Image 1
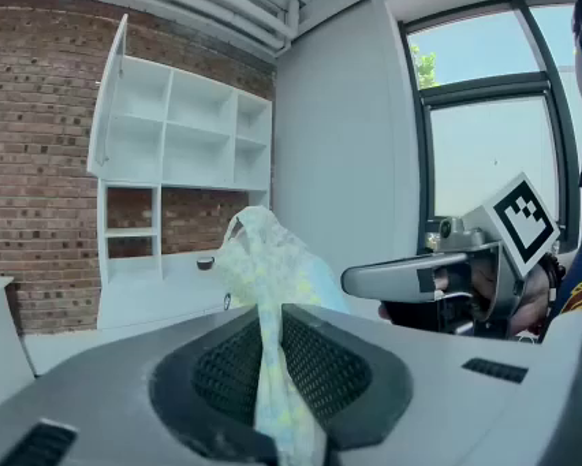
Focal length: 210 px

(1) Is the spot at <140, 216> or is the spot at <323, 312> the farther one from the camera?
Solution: the spot at <140, 216>
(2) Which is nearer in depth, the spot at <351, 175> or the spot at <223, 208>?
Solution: the spot at <351, 175>
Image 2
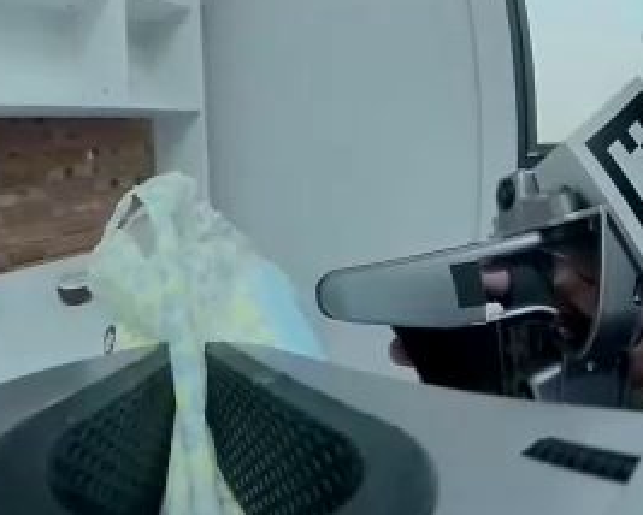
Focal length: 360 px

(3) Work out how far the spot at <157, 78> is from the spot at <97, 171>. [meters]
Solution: about 0.38 metres
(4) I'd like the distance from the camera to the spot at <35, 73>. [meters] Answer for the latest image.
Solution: about 0.68 metres
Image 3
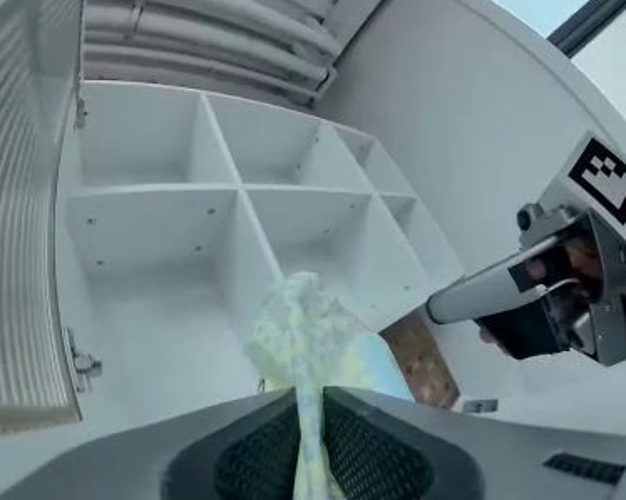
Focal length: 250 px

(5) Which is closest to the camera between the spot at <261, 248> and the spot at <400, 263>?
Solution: the spot at <261, 248>
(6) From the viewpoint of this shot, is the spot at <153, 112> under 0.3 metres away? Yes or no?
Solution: no
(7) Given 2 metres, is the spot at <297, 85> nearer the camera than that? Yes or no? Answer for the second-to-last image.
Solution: yes
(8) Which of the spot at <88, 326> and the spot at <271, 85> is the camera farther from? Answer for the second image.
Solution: the spot at <271, 85>
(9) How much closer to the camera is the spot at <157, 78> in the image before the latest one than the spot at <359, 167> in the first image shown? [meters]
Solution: 0.26 metres
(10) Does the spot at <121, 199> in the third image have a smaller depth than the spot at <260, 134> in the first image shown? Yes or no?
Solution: yes
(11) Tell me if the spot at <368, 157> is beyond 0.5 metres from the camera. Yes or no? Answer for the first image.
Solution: yes
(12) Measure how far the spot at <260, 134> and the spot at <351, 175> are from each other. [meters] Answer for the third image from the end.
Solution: about 0.72 metres
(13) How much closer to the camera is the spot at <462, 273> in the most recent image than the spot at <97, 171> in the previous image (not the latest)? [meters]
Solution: 0.21 metres
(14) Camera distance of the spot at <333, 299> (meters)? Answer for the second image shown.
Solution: about 0.20 metres
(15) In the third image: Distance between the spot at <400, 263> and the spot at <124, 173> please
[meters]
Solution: about 0.79 metres
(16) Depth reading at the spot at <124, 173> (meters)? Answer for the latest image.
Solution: about 0.58 metres
